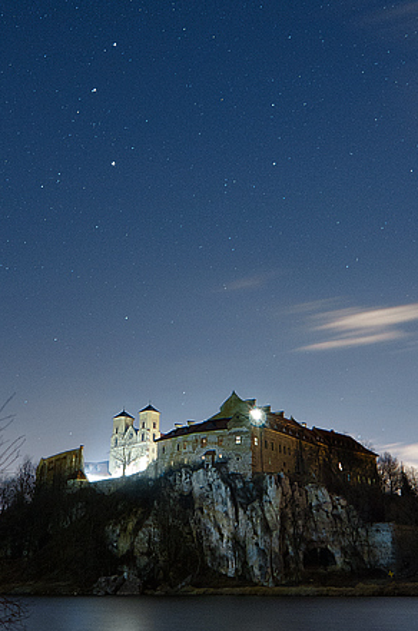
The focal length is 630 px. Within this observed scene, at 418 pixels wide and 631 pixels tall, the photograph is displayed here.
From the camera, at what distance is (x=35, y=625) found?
4736cm

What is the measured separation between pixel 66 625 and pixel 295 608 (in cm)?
2275

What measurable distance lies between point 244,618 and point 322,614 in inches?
299

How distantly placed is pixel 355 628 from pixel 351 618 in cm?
746

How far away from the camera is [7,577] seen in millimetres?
9949

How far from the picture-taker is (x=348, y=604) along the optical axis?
210ft

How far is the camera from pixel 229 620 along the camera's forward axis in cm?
4894

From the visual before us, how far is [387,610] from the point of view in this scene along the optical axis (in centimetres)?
5641

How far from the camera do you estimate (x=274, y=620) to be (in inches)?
1900

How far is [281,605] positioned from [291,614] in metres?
10.4

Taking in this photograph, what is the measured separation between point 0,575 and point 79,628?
39396 millimetres

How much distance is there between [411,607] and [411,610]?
10.9ft

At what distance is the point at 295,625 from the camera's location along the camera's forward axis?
44.0 m

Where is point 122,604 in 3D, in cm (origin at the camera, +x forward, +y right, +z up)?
(7058, -986, -3290)

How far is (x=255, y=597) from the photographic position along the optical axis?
252 feet

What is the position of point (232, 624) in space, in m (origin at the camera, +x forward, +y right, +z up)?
(45.60, 1.68, -22.59)

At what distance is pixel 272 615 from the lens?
170 ft

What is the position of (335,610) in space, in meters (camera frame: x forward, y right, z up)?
(57.12, 11.43, -26.87)
